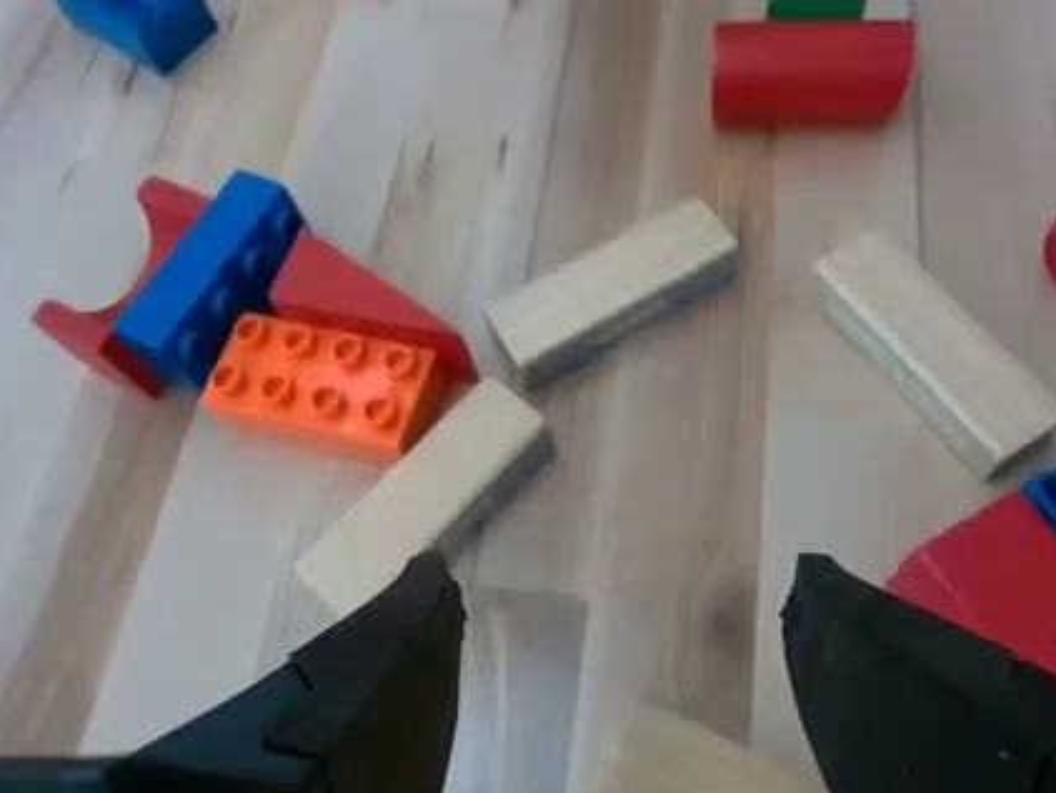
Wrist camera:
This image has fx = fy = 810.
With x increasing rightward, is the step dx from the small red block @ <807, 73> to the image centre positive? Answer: no
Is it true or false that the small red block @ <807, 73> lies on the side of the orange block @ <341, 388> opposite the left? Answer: true
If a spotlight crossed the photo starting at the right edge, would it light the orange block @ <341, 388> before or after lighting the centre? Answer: after
